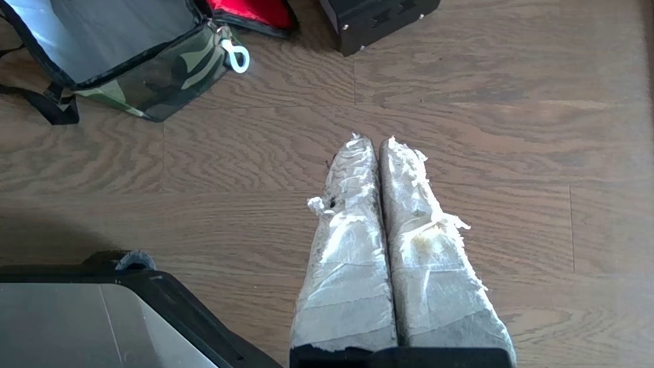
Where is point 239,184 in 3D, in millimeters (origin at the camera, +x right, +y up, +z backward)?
(-137, -1, -639)

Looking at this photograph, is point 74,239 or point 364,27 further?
point 74,239

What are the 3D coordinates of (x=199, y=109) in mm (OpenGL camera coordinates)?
(-204, 118, -654)

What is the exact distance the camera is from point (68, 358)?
15.92 inches

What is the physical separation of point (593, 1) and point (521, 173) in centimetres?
29.3

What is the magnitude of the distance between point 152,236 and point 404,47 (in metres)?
0.489

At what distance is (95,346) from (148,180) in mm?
303

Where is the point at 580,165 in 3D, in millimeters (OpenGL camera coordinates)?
(376, 27, -597)

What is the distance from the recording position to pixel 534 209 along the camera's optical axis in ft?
1.960

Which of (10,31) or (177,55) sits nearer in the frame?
(177,55)

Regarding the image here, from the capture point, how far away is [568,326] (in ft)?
1.930

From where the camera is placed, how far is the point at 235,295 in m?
0.630

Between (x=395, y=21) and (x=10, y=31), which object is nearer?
(x=395, y=21)

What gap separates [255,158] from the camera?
64.0 cm

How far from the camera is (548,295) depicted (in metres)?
0.590

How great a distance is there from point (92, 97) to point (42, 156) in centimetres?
22.0

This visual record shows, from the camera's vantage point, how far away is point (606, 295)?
58.6 centimetres

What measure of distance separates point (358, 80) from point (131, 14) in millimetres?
383

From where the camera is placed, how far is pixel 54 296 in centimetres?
40.6

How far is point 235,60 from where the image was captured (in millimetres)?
605

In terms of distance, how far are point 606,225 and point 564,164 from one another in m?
0.108
